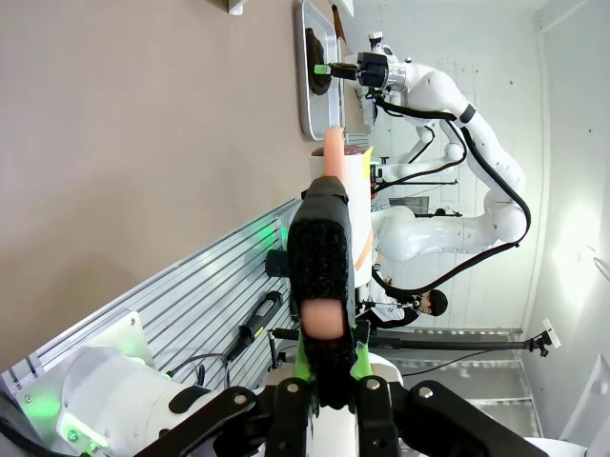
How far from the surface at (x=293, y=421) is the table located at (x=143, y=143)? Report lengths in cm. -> ~31.5 centimetres
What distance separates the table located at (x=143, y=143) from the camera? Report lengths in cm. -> ~31.7 centimetres
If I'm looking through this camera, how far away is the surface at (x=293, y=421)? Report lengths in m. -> ~0.087 metres
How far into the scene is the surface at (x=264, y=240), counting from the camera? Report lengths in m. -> ~0.954 metres
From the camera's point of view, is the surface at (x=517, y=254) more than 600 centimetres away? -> No
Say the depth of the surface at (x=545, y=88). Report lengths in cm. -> ~311.5 centimetres
